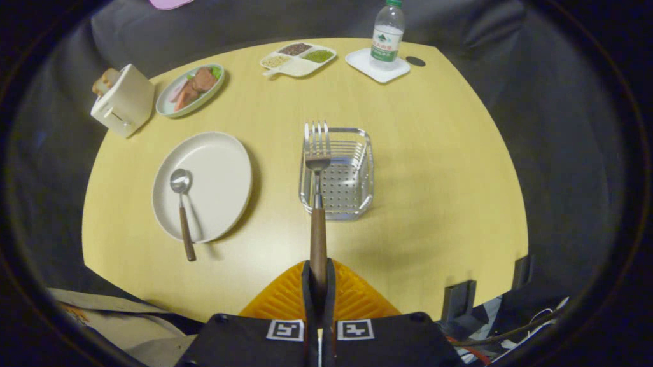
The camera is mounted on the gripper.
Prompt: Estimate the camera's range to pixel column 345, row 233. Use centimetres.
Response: 27.8 centimetres

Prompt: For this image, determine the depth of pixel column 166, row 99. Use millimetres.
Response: 400 millimetres

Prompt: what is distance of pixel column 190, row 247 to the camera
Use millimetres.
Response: 229 millimetres

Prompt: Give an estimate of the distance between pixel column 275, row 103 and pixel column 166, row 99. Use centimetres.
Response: 35.0 centimetres

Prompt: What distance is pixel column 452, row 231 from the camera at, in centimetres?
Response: 27.0 centimetres

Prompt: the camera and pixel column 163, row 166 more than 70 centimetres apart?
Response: no

